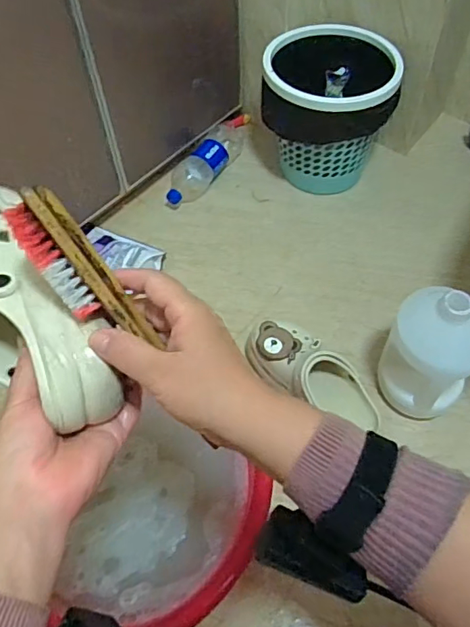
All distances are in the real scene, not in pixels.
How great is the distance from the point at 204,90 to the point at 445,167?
1.864 feet

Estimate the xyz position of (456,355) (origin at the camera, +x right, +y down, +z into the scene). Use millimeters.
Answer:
(302, 54, 678)

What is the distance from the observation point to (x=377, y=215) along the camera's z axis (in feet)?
3.406

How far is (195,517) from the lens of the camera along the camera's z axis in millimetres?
721

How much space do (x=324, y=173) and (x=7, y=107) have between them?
58.4 centimetres

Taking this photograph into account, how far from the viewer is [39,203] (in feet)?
1.062

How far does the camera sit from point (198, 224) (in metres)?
1.063

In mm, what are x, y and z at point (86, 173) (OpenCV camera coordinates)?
(-262, -254, 909)

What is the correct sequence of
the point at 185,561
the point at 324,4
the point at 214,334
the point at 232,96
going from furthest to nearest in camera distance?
the point at 232,96
the point at 324,4
the point at 185,561
the point at 214,334

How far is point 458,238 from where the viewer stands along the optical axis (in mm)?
1003

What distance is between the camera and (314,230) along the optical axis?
1036 mm

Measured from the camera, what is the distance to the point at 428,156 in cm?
110.6

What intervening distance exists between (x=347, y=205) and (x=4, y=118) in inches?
25.91

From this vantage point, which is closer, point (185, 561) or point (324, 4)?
point (185, 561)

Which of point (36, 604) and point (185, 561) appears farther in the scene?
point (185, 561)

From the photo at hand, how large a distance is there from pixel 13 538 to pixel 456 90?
47.16 inches

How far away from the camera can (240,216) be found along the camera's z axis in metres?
1.068

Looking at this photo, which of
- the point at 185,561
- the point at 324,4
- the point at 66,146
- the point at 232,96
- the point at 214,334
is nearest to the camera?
the point at 214,334

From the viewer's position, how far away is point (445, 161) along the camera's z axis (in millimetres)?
1104

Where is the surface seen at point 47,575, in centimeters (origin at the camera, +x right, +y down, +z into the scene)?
(-10.5, 14.7, 32.8)

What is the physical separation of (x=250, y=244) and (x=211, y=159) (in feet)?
0.687

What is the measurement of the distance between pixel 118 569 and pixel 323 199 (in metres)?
0.753

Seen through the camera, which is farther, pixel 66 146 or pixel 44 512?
pixel 66 146
